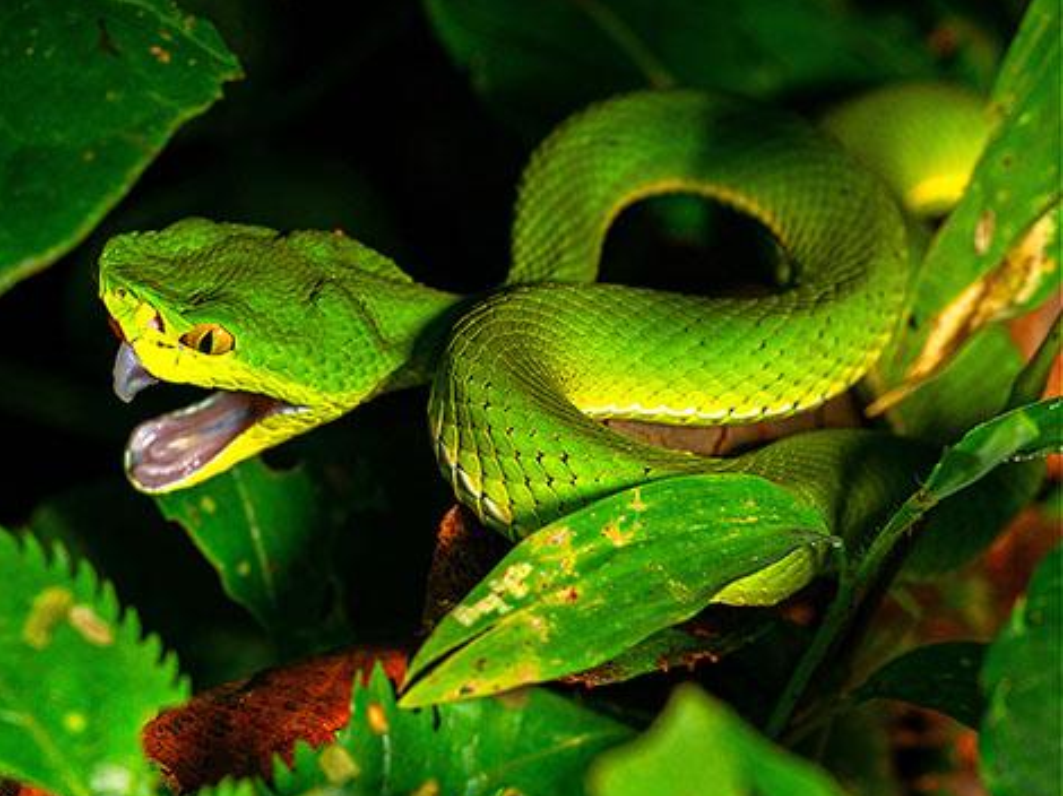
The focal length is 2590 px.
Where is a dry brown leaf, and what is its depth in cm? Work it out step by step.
Location: (261, 717)
Opposite edges: (157, 763), (403, 656)
Size in pixels = sqrt((403 - 157)^2 + (763 - 656)^2) = 268 px
True size: about 3.1 cm
Distance = focal length * true size / size in pixels = 2590 * 3.1 / 268 = 30.0 cm
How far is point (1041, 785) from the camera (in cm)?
24.0
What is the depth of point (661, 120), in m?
0.374
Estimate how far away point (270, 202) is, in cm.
41.8
